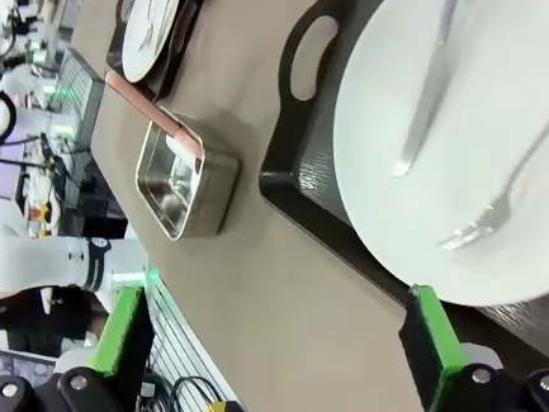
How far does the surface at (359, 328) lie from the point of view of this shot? 0.371m
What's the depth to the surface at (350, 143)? 0.371m
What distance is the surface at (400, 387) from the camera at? 0.331m
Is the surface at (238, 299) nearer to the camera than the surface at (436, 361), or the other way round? the surface at (436, 361)
